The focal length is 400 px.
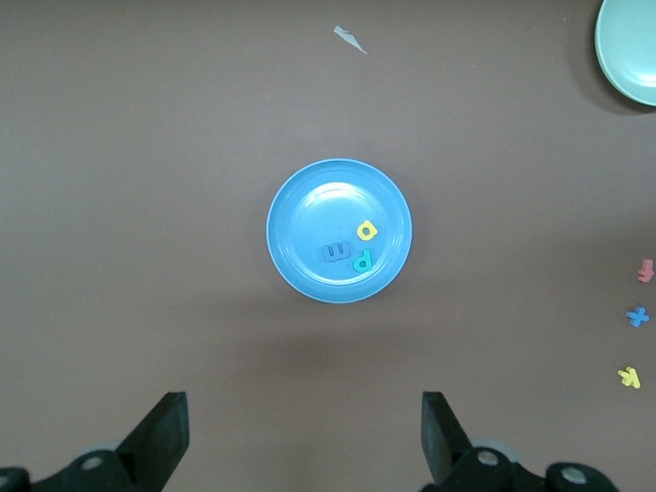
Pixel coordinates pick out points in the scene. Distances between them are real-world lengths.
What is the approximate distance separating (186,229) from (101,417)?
0.314 metres

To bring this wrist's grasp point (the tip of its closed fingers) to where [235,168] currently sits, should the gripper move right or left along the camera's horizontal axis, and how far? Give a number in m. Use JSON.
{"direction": "left", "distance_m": 0.123}

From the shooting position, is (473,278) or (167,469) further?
(473,278)

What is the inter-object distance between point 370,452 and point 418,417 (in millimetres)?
91

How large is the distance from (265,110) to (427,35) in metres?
0.243

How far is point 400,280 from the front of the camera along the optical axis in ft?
1.881

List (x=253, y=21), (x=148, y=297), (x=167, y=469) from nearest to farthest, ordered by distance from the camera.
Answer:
(x=167, y=469) → (x=253, y=21) → (x=148, y=297)

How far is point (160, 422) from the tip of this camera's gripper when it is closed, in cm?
5.9

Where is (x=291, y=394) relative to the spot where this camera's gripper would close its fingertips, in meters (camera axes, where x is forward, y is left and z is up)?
(0.425, 0.048, -0.151)

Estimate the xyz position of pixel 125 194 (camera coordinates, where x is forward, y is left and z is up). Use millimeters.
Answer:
(553, 288, 79)

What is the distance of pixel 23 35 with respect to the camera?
1.731 ft

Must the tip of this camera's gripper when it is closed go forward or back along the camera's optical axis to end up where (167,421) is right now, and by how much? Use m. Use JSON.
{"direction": "back", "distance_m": 0.033}

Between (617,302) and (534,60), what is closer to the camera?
(534,60)

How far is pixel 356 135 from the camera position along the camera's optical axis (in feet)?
1.805

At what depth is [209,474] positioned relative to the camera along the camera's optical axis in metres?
0.602

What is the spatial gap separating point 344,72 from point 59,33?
0.385 meters

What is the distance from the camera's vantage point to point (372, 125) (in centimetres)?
54.9

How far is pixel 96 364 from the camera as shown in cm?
58.0

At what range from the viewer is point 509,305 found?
581 mm

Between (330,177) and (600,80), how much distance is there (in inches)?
15.70

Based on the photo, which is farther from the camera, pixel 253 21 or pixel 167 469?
pixel 253 21

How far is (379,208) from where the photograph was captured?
0.553 metres

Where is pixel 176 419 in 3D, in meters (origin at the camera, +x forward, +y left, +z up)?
(0.139, 0.055, -0.060)

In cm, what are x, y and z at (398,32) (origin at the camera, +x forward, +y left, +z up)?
(53.6, -9.1, 29.6)

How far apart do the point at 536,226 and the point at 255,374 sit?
462 mm

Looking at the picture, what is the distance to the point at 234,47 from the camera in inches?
21.03

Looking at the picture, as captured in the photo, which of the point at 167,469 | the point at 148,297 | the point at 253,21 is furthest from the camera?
the point at 148,297
